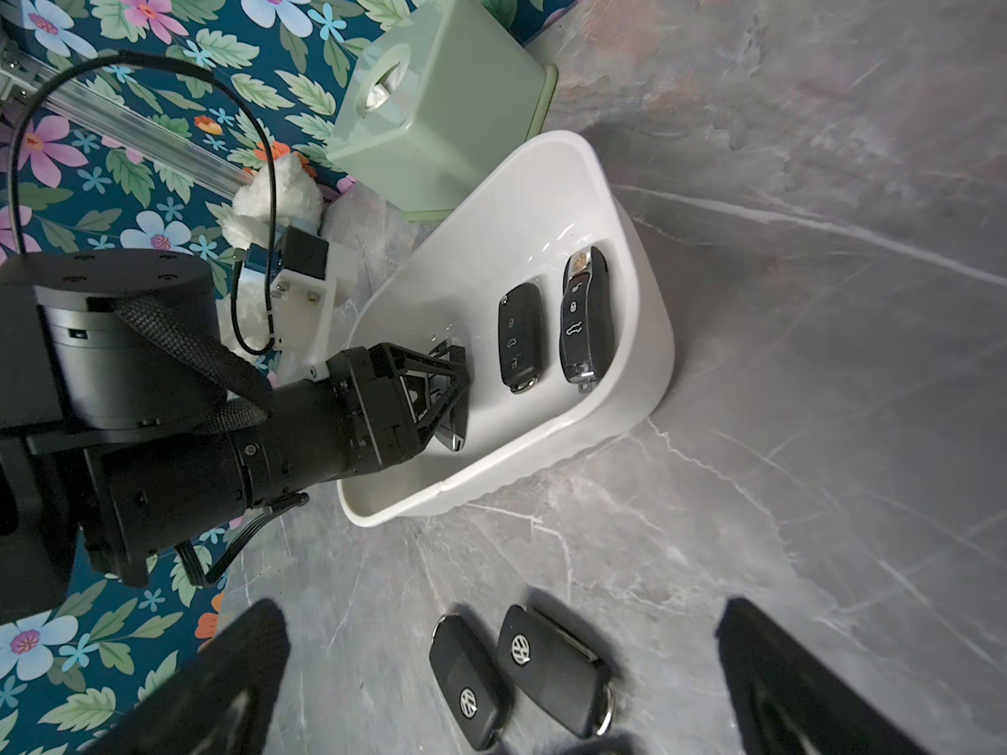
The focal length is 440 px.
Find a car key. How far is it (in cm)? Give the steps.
Pixel: (550, 665)
Edges: (534, 699), (579, 642)
Span in the image = sqrt((579 - 534)^2 + (699 - 642)^2) = 73 px
True span: about 3.6 cm
Distance = focal length * true span / span in the image = 440 * 3.6 / 73 = 21.7 cm
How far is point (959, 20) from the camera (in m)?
0.178
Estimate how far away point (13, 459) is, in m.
0.143
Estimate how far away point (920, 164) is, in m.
0.175
